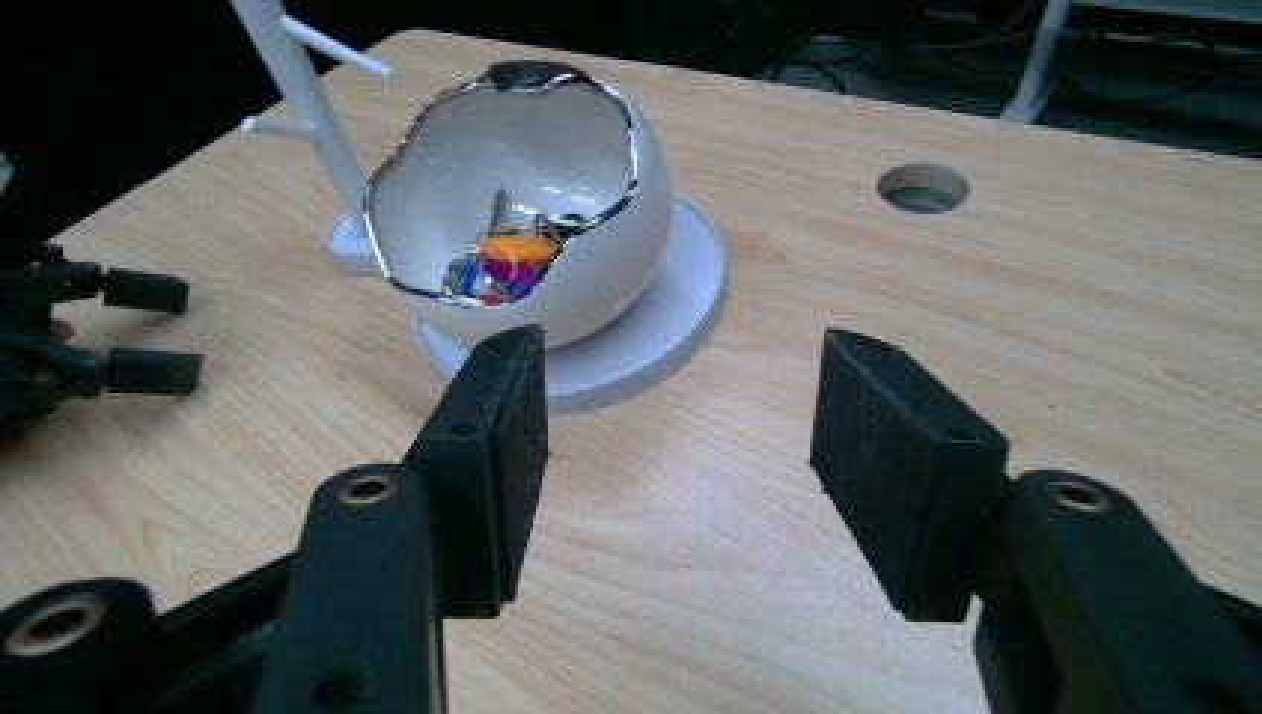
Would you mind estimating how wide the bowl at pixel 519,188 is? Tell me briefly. Maybe 13.0 cm.
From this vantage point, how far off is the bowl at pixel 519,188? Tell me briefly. It's 34.7 cm away.
